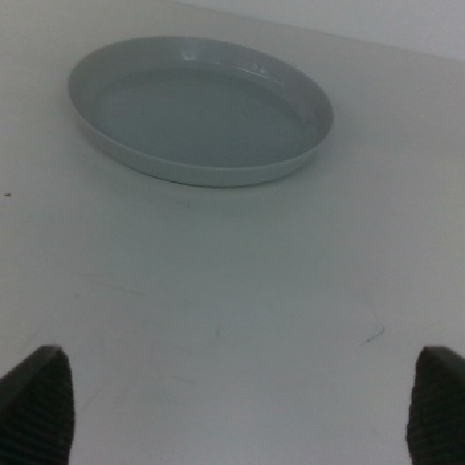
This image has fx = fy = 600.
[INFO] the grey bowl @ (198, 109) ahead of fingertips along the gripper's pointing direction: 340 mm
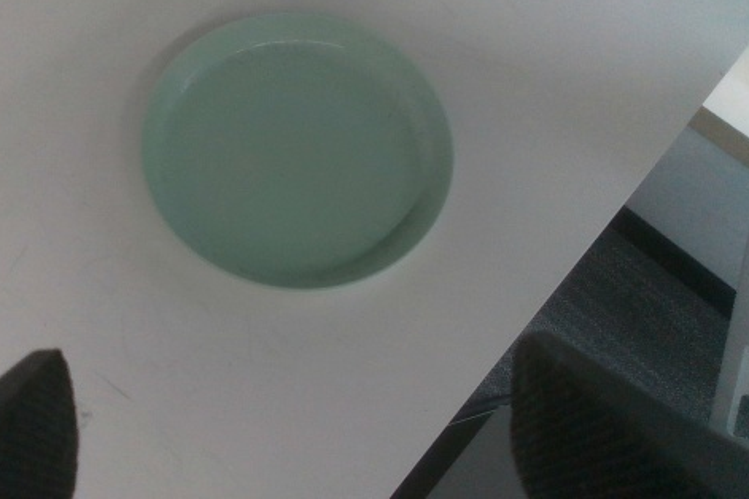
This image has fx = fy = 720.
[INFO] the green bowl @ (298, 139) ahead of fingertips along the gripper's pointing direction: 332 mm
